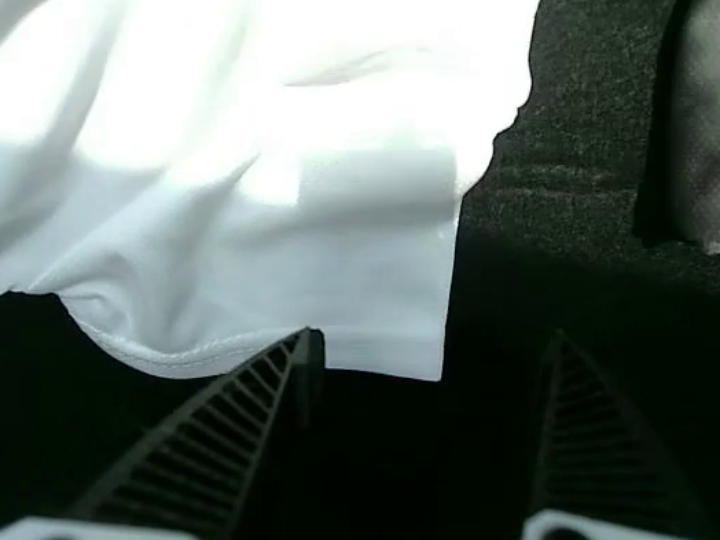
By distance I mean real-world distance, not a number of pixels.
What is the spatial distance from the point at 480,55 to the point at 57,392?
17.4cm

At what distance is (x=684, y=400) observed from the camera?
0.693 feet

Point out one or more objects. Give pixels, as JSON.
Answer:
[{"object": "white shirt", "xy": [226, 136]}]

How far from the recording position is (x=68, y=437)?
0.728 ft

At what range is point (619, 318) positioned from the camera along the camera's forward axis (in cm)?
19.8

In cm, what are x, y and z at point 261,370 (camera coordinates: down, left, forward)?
(2.0, 1.9, 12.2)

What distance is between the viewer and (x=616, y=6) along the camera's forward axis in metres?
0.158

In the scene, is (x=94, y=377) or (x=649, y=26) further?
(x=94, y=377)

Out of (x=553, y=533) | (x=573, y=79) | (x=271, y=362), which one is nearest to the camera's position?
(x=553, y=533)

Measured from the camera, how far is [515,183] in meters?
0.180

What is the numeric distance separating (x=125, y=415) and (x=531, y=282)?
14.3cm

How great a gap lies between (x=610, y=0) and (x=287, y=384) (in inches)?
4.88

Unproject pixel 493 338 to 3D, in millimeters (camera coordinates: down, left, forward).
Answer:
(22, -43, 202)

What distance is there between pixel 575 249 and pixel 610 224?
0.012 m

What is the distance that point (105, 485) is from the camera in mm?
87

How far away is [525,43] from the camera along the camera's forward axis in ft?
0.527

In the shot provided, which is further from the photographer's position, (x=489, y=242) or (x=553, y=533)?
(x=489, y=242)

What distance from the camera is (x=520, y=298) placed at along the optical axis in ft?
0.643
